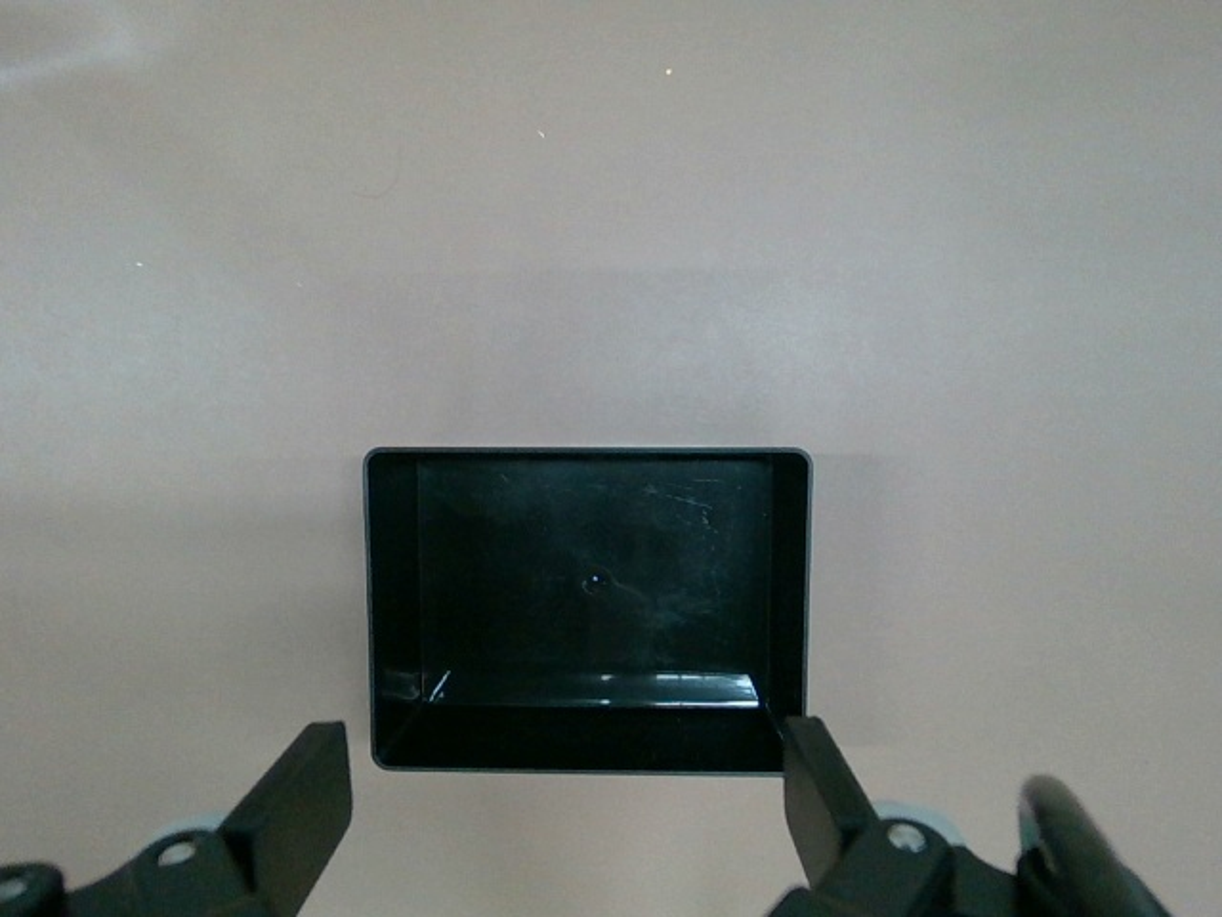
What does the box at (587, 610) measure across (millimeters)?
338 millimeters
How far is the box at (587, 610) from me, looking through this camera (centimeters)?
63.3 centimeters
